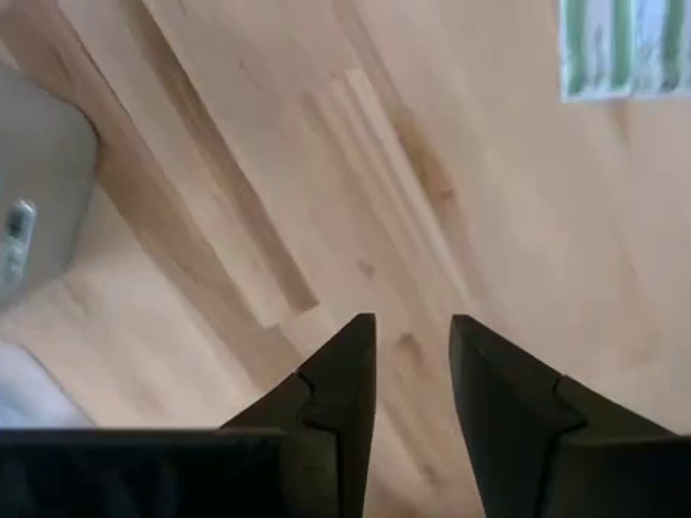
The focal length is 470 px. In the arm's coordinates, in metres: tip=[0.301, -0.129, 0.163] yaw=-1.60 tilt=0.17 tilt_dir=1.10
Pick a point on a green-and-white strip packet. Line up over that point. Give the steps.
Green-and-white strip packet: pixel (657, 41)
Spot straight below the gripper: (437, 218)
Offset right in the image: about 0.099 m
Offset up in the image: about 0.088 m
Image right, in the arm's axes = (cos(yaw), sin(yaw)) = (cos(-1.60), sin(-1.60)) = (-0.029, -1.000)
Image up, in the arm's axes = (-sin(yaw), cos(yaw)) = (1.000, -0.029)
Move = offset right * image right + offset up * image up = 0.099 * (-0.029, -1.000) + 0.088 * (1.000, -0.029) = (0.085, -0.102) m
Goal = tip + move = (0.301, -0.129) + (0.085, -0.102) = (0.386, -0.231) m
Distance to move = sqrt(0.085^2 + (-0.102)^2) = 0.133 m
Already lined up (within 0.02 m)? 0.133 >= 0.02, so no
